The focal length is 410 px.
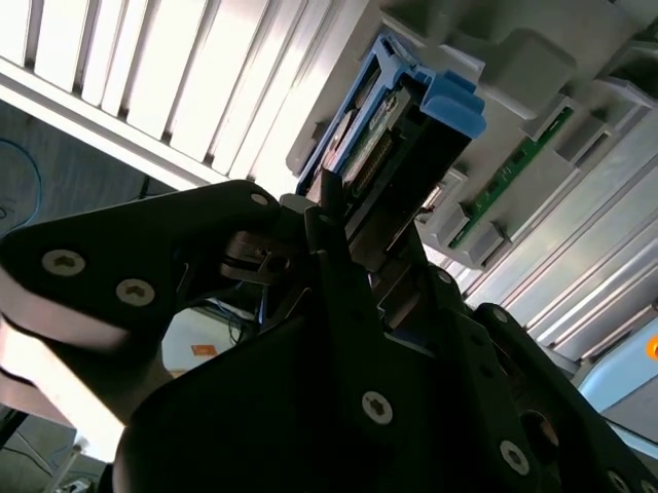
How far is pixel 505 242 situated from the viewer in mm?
339

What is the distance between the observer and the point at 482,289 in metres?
0.399

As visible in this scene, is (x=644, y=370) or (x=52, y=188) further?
(x=52, y=188)

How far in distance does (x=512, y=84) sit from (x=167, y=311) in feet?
0.549

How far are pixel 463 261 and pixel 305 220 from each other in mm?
288

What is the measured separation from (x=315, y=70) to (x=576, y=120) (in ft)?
0.656

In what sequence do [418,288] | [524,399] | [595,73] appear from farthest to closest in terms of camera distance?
[595,73]
[418,288]
[524,399]

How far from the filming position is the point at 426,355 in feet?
0.298

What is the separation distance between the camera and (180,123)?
34.3cm

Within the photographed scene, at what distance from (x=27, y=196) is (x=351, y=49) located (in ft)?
4.886

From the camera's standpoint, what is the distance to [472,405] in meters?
0.075

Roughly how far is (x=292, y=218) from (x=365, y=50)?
22.4cm

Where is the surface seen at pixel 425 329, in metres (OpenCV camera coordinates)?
(0.027, 0.023, 0.112)

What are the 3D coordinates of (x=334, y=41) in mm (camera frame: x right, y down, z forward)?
(5, -150, 299)

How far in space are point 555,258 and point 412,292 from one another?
308 millimetres

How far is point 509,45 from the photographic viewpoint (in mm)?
170

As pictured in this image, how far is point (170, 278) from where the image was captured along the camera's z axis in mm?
76

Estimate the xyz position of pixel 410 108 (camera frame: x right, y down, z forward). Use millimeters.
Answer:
(26, -42, 126)

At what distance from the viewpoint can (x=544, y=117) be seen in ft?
0.949

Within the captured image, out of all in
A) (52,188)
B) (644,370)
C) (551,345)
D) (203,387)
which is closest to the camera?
(203,387)

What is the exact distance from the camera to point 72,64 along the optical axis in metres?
0.325

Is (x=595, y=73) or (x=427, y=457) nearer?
(x=427, y=457)

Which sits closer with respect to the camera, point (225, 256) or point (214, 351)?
point (225, 256)
